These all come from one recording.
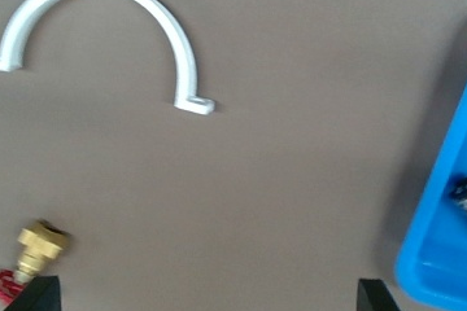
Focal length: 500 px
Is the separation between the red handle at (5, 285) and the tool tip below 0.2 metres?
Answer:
No
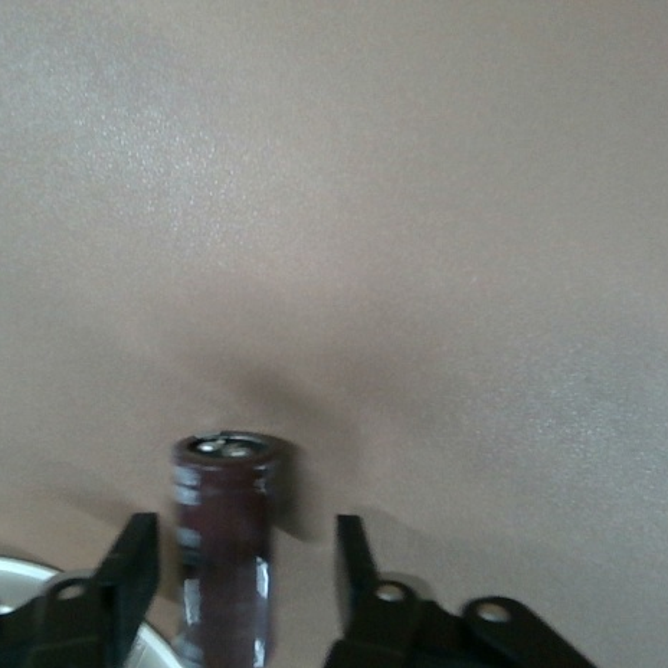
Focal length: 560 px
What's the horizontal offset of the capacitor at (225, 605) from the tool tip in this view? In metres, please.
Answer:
Measured left/right from the fingertips, the capacitor at (225, 605) sits 0.004 metres left.
